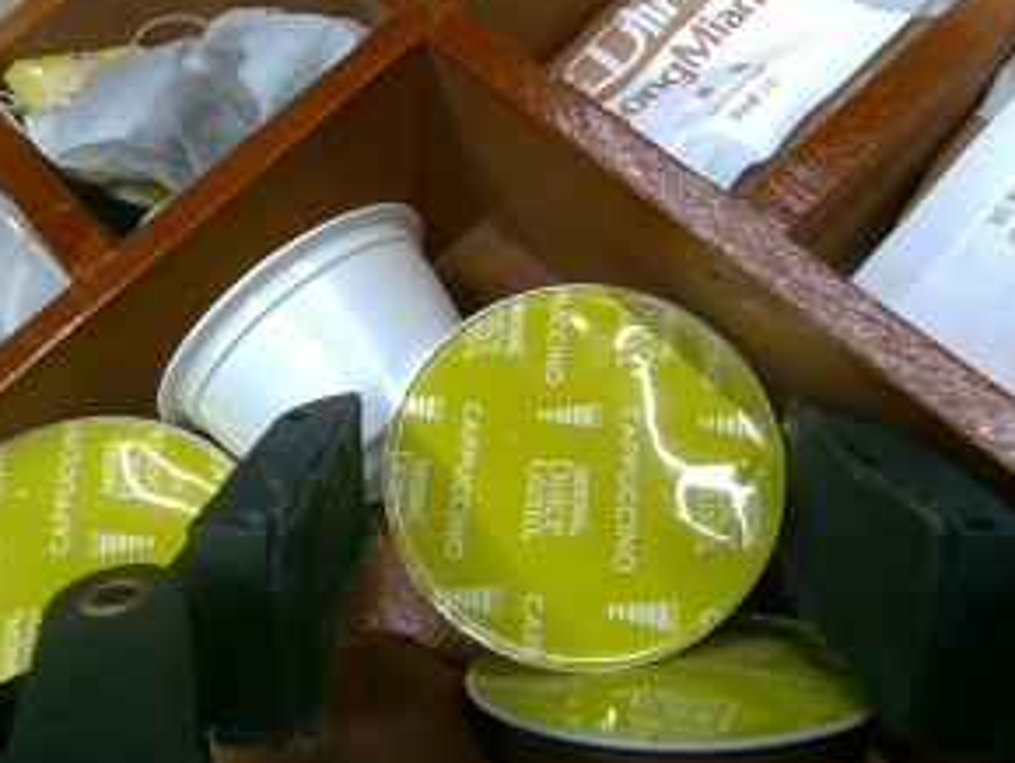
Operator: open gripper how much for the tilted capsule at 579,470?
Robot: 4.6cm
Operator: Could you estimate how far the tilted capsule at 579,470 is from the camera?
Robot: 9.9cm
